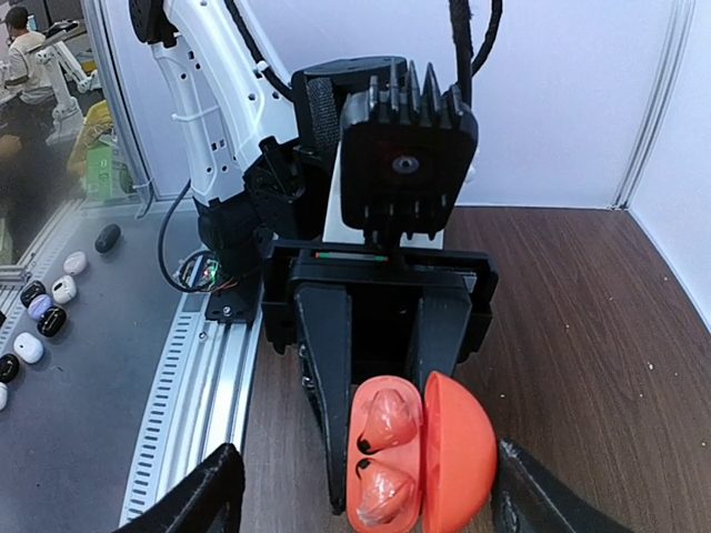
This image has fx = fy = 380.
nearer of the spot at (268, 459) and the spot at (366, 30) - the spot at (268, 459)
nearer of the spot at (73, 166) and the spot at (289, 104) - the spot at (289, 104)
nearer of the spot at (119, 200) and the spot at (647, 251) - the spot at (647, 251)
distance from camera to the spot at (550, 160) - 65.9 centimetres
